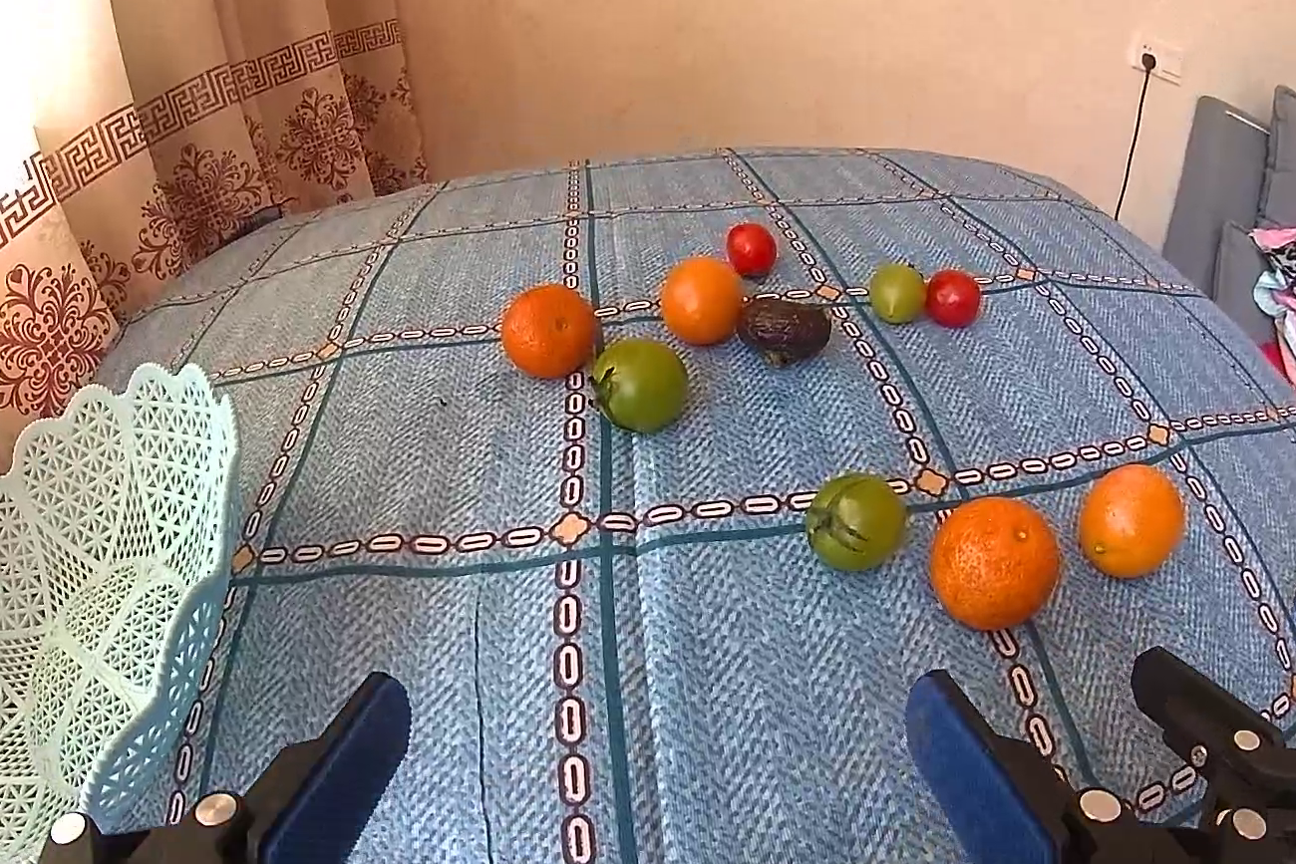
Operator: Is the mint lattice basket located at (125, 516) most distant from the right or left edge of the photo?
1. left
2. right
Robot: 2. right
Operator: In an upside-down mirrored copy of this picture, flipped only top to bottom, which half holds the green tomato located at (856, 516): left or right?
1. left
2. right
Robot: 2. right
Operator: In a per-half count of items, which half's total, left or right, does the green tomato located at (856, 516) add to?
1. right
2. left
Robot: 1. right
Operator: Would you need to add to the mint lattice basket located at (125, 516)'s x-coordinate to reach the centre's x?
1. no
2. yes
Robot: 2. yes
